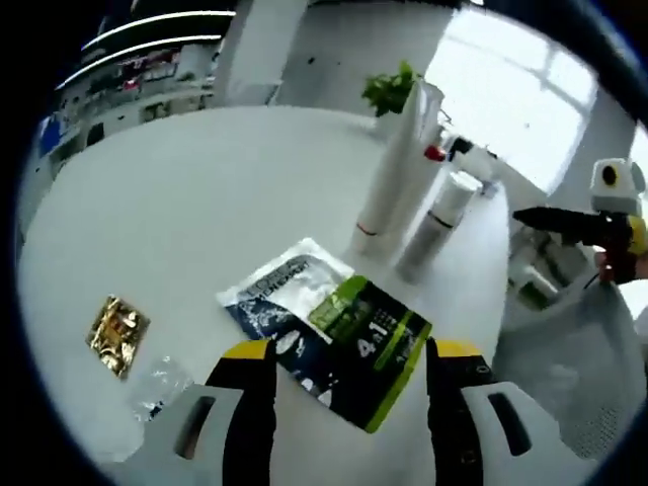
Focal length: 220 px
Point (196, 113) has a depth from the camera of 59.1 centimeters.
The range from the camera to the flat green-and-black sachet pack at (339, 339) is 15.8 centimeters.
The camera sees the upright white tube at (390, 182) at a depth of 18.1 centimeters.
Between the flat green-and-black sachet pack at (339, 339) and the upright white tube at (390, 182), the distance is 13.9 centimeters.
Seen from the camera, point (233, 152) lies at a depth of 36.2 centimeters.
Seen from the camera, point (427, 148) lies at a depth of 19.4 centimeters.
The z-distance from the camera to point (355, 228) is 22.7 centimeters.
